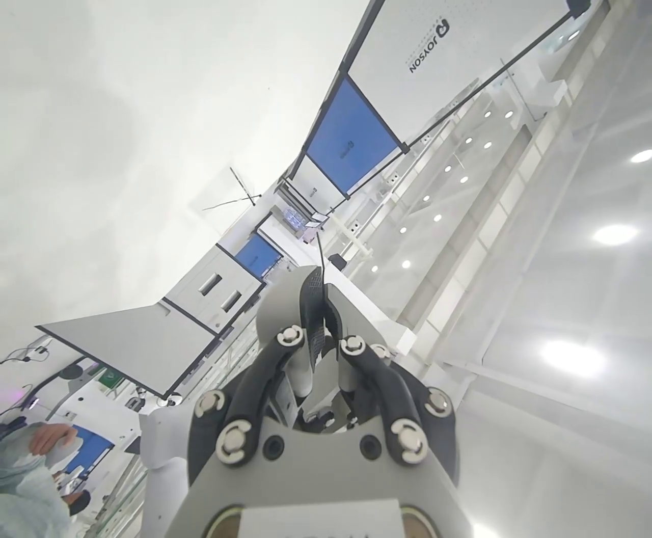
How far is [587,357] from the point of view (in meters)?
3.209

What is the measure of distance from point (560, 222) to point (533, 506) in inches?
181.41

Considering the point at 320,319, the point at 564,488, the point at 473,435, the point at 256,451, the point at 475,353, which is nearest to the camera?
the point at 256,451

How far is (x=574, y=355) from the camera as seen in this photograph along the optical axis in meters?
3.331

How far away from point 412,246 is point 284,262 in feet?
10.277

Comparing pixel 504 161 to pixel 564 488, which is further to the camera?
pixel 504 161

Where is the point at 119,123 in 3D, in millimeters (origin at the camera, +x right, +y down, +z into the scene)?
(-137, -108, 151)

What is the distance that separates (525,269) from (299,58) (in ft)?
18.259

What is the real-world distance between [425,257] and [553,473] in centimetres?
395.8

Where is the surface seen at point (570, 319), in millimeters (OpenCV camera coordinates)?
(3848, 532, 3513)

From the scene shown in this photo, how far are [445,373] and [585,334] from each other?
215.9 centimetres

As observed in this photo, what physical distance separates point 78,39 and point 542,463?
5.098m

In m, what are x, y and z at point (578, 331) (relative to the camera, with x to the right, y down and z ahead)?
(3.855, 0.700, 3.384)

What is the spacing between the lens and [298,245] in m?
4.648

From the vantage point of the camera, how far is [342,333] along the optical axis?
10.1cm

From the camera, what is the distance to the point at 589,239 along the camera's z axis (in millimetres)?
3677

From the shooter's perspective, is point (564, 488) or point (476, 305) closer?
point (564, 488)

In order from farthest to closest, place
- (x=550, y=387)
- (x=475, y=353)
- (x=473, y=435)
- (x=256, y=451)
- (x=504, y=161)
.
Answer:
(x=504, y=161) → (x=475, y=353) → (x=473, y=435) → (x=550, y=387) → (x=256, y=451)

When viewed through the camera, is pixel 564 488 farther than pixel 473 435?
No

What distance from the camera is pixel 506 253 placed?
469.5cm

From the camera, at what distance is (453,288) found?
482.6 cm

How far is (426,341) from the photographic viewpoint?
188.33 inches

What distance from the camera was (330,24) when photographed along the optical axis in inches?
10.95
